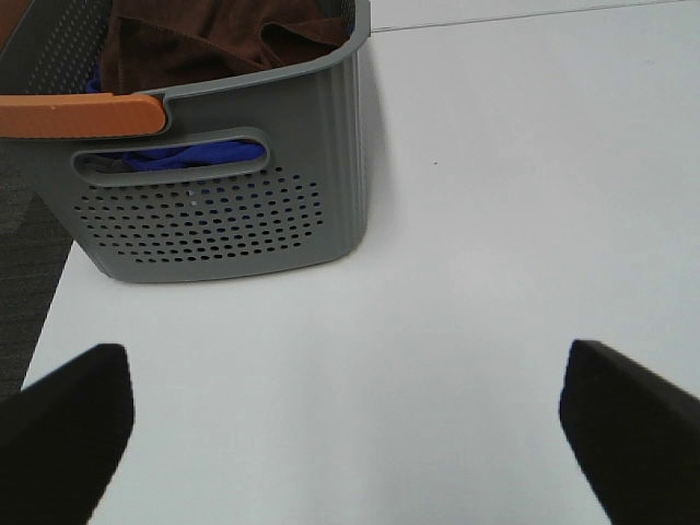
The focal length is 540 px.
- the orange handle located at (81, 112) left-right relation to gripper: Left.
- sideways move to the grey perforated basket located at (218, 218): Left by 9 centimeters.
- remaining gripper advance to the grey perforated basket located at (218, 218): 26 centimeters.
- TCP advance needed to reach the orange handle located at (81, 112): 20 centimeters.
